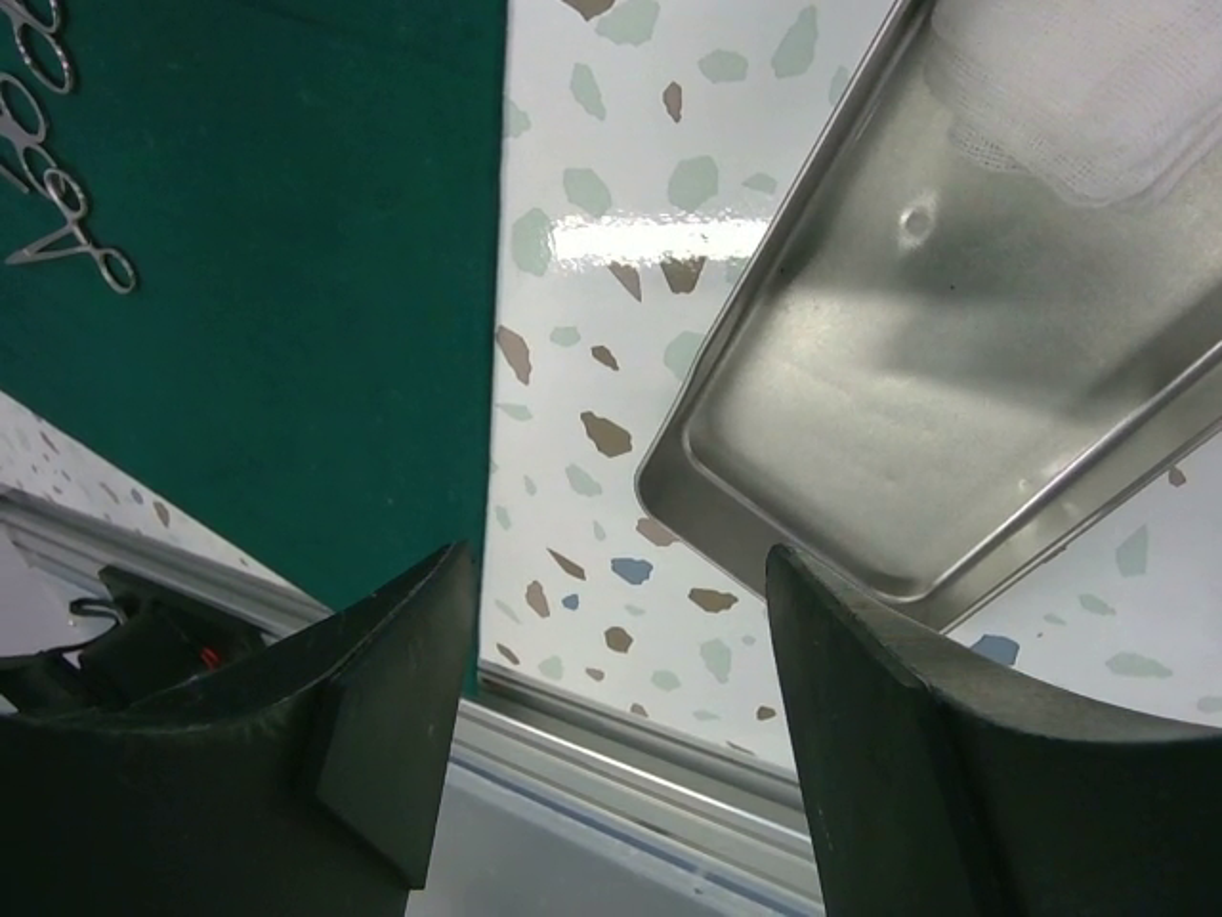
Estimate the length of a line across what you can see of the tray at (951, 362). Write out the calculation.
Actual size ~ 10.4 cm
Opposite edges: (759, 252), (1166, 467)
Apparent size = sqrt((1166 - 759)**2 + (467 - 252)**2) = 460 px
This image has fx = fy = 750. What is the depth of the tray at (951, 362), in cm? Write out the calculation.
Depth = focal length * actual size / apparent size = 750 * 10.4 / 460 = 17.0 cm
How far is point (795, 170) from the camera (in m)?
0.173
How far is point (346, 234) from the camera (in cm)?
25.7
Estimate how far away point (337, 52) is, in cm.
21.8
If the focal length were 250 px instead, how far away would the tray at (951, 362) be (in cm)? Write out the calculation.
Depth = focal length * actual size / apparent size = 250 * 10.4 / 460 = 5.7 cm
